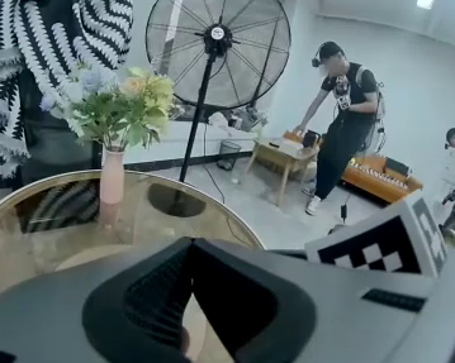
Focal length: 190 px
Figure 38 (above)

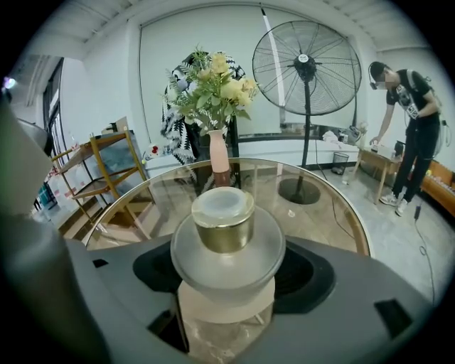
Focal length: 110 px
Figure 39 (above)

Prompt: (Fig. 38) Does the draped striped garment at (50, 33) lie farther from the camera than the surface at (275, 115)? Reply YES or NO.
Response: NO

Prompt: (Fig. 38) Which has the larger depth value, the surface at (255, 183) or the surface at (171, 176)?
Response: surface at (255, 183)

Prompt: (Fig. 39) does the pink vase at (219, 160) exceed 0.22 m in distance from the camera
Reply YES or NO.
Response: YES

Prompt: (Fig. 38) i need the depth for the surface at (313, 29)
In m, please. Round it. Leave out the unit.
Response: 2.7

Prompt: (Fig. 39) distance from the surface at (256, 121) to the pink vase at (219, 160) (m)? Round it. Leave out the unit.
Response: 1.1

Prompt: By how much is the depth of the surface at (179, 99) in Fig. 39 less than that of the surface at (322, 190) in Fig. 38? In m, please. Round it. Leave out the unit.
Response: 1.6

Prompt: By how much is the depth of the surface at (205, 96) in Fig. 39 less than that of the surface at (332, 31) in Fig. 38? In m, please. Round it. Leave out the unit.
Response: 2.4

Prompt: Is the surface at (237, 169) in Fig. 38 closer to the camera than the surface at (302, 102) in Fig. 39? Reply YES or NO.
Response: NO

